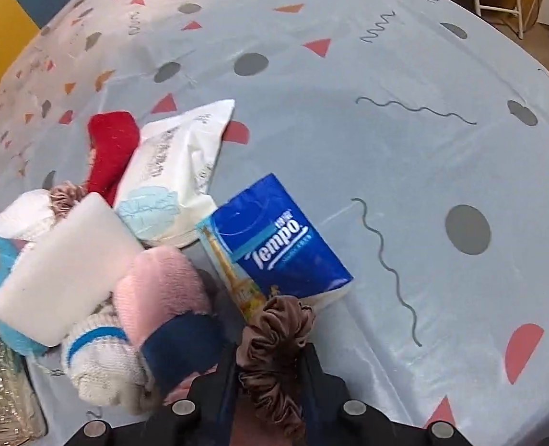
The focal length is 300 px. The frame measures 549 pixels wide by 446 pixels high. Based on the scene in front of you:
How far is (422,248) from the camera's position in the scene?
15.1 centimetres

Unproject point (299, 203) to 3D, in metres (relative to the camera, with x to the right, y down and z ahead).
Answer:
(0.015, -0.012, 0.177)

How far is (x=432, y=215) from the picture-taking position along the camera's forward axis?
0.514ft

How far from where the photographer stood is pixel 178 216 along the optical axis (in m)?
0.16

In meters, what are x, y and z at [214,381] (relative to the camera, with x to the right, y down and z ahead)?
(-0.019, 0.050, 0.083)

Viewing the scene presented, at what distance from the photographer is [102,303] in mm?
152

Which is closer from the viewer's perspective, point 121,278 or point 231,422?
point 231,422

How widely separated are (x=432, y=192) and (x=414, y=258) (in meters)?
0.04

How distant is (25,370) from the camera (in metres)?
0.17

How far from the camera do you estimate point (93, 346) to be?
0.12 metres

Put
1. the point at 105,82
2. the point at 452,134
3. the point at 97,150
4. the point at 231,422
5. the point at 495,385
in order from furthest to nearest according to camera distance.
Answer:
1. the point at 105,82
2. the point at 97,150
3. the point at 452,134
4. the point at 495,385
5. the point at 231,422

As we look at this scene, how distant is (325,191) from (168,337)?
4.73 inches

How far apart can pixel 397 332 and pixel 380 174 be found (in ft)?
0.31

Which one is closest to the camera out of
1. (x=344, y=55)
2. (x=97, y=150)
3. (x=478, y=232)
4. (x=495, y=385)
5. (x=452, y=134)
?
(x=495, y=385)

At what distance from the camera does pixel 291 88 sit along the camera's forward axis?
8.57 inches

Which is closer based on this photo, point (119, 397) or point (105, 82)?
point (119, 397)

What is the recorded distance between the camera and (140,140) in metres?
0.22

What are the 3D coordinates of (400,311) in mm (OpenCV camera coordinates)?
(67, 44, 141)

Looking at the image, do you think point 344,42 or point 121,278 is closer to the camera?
point 121,278

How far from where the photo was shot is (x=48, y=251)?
0.402ft

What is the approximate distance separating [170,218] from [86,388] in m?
0.10

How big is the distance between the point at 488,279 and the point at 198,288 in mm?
164

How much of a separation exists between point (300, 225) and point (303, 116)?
0.327 feet
